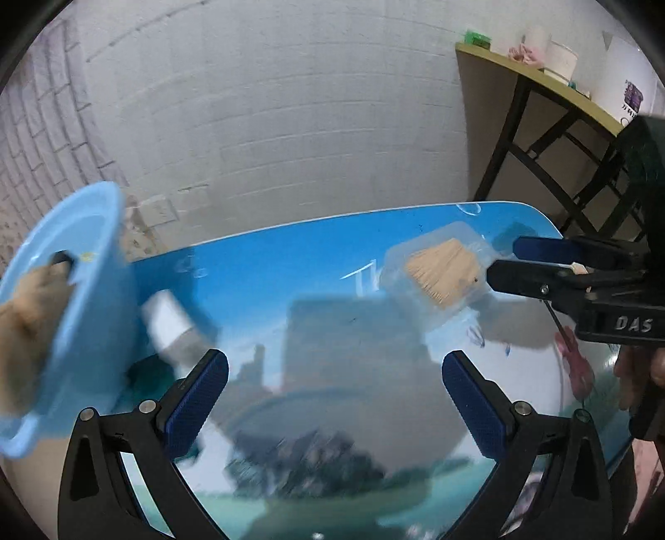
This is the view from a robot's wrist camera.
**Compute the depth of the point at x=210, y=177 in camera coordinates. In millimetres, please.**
~575 millimetres

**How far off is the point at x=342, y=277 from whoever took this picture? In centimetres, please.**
~19.6 centimetres

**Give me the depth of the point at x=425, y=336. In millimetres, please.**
~169 millimetres

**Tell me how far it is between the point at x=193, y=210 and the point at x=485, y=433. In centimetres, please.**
~78.0 centimetres

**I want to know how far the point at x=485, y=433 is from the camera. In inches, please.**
~2.5 inches

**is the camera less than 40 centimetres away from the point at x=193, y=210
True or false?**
false

